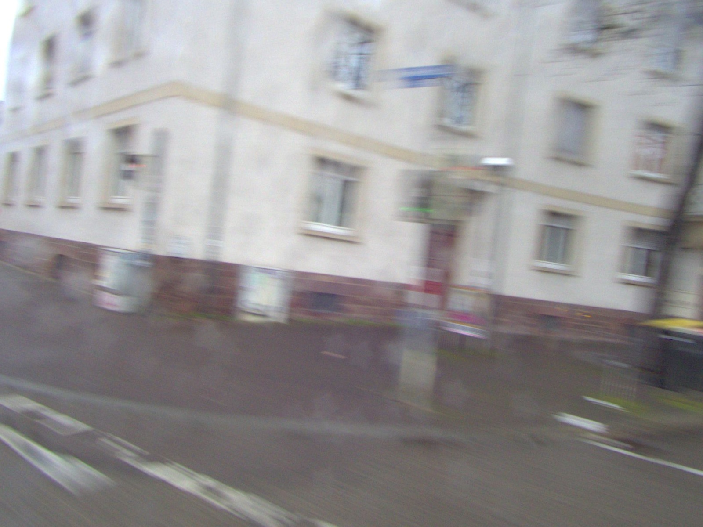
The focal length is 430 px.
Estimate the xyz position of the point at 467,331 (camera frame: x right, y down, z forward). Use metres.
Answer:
(2.21, 1.25, 8.19)

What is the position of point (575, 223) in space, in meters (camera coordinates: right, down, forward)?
(6.47, -1.10, 12.50)

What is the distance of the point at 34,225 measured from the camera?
12.4 m

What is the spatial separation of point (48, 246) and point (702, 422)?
14.3 meters

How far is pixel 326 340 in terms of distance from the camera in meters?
7.78

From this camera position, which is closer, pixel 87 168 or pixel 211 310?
pixel 211 310

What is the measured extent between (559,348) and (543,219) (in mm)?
3561

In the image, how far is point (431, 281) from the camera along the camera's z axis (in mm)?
5244

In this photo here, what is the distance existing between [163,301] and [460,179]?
569 centimetres

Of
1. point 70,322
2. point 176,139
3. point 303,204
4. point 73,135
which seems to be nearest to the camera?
point 70,322

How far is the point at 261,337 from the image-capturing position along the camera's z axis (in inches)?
290

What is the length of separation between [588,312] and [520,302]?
2.39m

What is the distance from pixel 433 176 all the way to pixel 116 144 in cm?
774

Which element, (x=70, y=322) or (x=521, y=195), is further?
(x=521, y=195)

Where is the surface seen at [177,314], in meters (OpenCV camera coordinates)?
(-3.20, 0.91, 7.97)

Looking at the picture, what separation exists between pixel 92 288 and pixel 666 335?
37.4ft

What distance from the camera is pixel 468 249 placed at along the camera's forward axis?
38.5 ft

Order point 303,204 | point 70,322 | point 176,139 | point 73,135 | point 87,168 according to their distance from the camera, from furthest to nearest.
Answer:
point 73,135
point 87,168
point 303,204
point 176,139
point 70,322

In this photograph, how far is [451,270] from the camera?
11.9 meters

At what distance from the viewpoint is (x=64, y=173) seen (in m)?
11.2

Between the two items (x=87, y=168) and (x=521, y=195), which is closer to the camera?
(x=87, y=168)

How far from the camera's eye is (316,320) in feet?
30.7

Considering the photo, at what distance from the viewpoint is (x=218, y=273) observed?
841 centimetres
